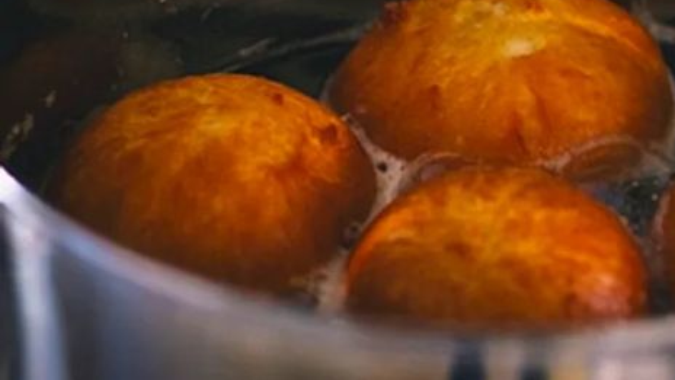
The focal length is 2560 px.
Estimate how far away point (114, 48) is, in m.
0.600
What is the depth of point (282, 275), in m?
0.531
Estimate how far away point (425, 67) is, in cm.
56.7
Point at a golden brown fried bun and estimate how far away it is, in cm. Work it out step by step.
Position in the image: (509, 77)
Opposite edges: (341, 69), (669, 86)
Apparent size = sqrt((669 - 341)^2 + (86 - 69)^2) = 328 px
Actual size ≈ 7.3 cm
Depth = focal length * actual size / apparent size = 2560 * 7.3 / 328 = 57.0 cm
